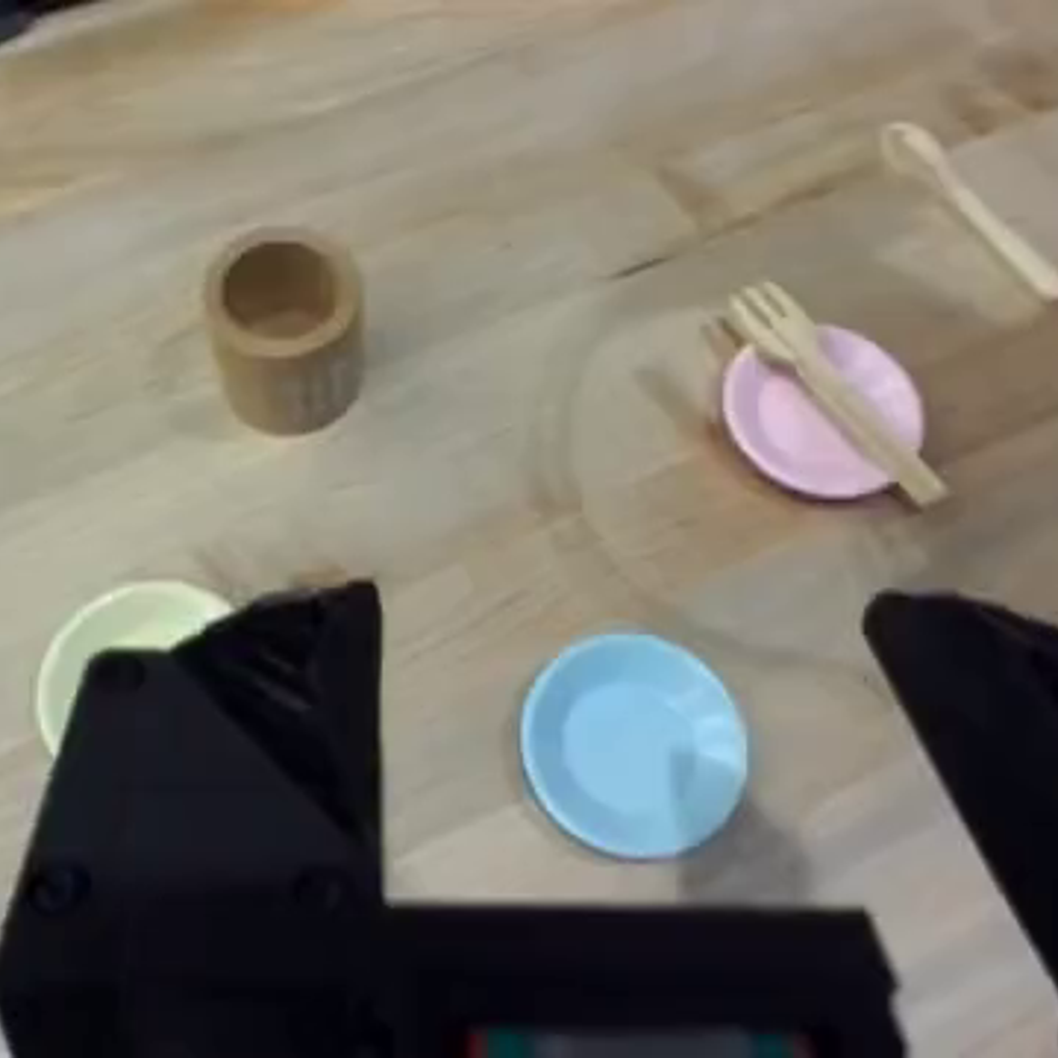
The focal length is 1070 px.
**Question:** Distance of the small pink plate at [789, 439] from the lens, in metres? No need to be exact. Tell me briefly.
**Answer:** About 0.43 meters.

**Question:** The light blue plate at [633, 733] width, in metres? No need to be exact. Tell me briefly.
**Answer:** 0.08 meters or so.

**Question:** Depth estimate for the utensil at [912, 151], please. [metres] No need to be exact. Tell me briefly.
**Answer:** 0.49 meters from the camera.

